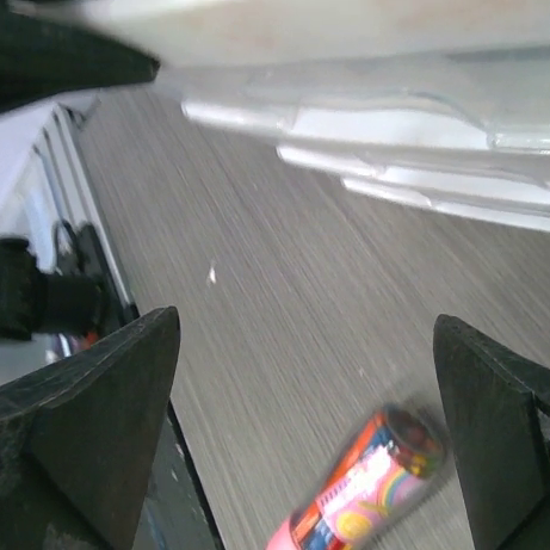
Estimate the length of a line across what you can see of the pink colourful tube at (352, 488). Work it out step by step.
Real span: about 4.2 cm
Endpoints: (330, 470), (393, 522)
Apparent span = sqrt((393 - 330)^2 + (522 - 470)^2) = 82 px
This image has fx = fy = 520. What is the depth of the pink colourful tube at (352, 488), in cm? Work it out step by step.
Distance from the camera = focal length * real span / apparent span = 520 * 4.2 / 82 = 26.6 cm
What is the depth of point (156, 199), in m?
0.500
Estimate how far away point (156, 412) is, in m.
0.131
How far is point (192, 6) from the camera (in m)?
0.118
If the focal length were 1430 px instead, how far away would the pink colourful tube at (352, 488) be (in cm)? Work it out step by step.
Distance from the camera = focal length * real span / apparent span = 1430 * 4.2 / 82 = 73.2 cm
